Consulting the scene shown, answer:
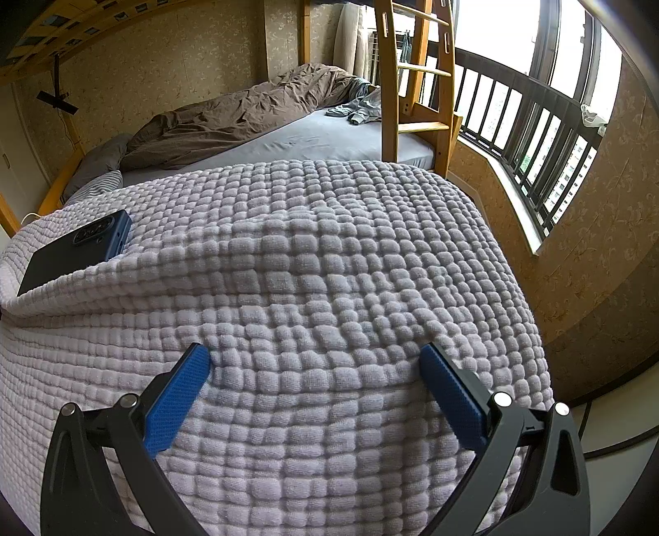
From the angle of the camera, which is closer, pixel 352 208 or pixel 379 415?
pixel 379 415

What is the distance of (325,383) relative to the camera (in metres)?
0.10

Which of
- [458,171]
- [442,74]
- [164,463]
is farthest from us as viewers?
[458,171]

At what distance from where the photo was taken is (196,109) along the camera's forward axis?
1.27m

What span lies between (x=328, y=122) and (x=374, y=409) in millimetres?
1479

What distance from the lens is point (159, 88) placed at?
52.08 inches

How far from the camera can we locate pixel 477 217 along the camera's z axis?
0.540ft

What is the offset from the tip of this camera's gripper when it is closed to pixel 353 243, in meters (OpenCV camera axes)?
(0.018, -0.054, 0.002)

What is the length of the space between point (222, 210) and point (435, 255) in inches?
5.59

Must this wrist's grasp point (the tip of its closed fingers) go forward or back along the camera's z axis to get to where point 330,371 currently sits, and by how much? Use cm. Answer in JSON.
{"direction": "back", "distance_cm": 2.9}

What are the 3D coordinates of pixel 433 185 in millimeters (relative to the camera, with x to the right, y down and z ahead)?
(96, -75, 185)

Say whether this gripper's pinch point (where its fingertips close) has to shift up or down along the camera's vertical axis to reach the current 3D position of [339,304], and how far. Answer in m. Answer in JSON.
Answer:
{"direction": "up", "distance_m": 0.024}

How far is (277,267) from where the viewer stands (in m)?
0.12

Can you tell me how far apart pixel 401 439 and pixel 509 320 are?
0.301 feet

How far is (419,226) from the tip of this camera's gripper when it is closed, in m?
0.10

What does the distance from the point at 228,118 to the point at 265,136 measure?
0.31 m

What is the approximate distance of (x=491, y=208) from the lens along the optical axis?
4.052 ft

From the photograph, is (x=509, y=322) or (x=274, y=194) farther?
(x=274, y=194)

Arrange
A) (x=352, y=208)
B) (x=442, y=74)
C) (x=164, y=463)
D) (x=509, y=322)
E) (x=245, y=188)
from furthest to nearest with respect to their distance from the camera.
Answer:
(x=442, y=74) > (x=245, y=188) > (x=352, y=208) > (x=509, y=322) > (x=164, y=463)

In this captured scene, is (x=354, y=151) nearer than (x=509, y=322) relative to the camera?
No

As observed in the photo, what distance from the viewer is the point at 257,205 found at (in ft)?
0.54

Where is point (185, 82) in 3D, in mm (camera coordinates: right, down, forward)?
(-1085, -1601, 1422)

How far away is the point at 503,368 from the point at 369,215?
11.8cm

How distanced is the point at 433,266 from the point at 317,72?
1996 millimetres

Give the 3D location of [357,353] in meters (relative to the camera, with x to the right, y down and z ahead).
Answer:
(0.017, 0.033, 0.105)

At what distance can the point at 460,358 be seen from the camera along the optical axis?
0.332 feet

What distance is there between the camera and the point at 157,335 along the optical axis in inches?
4.31
